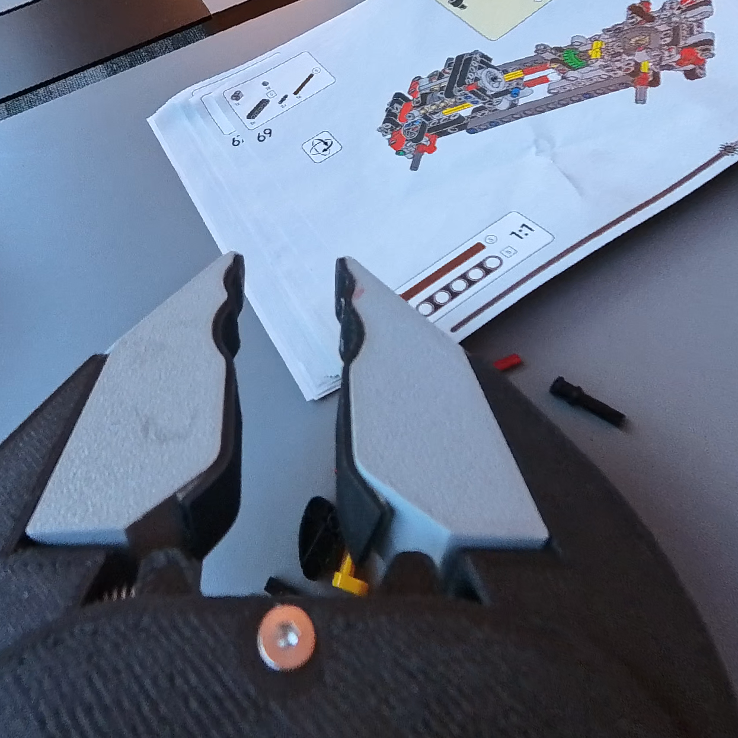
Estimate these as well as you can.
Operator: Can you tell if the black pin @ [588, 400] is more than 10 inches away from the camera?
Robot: no
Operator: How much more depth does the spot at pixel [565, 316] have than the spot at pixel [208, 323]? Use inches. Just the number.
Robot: 4.2
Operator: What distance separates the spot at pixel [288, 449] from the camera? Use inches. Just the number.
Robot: 7.2
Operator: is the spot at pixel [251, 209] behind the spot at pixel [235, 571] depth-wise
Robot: yes
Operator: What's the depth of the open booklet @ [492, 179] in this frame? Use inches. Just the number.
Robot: 8.3
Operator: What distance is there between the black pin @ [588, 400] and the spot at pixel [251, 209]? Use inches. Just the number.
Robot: 6.3
